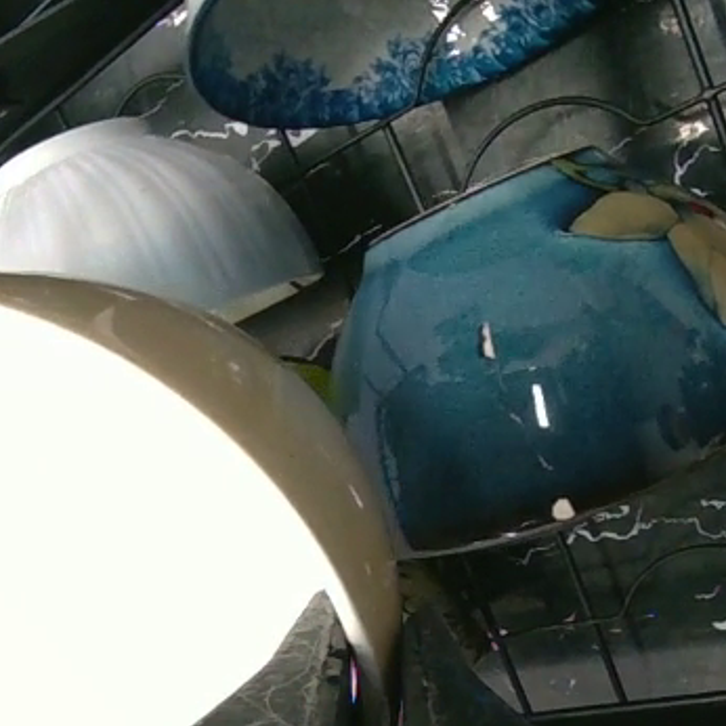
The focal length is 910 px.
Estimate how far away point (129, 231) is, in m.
0.24
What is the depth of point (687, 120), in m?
0.26
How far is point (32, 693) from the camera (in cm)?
17.6
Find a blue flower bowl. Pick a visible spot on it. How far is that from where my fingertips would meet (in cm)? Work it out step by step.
Where the fingertips would meet: pixel (376, 608), depth ≈ 14.9 cm
Blue flower bowl: pixel (575, 343), depth ≈ 17.5 cm
Ahead = object depth - fingertip depth = 17.5 - 14.9 = 2.6 cm
Right of the fingertips ≈ 3.8 cm
Down from the fingertips ≈ -4.8 cm
Distance = √(ahead² + right² + down²) = √(2.6² + 3.8² + (-4.8)²) = 6.7 cm
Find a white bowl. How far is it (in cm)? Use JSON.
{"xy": [126, 208], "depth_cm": 24.1}
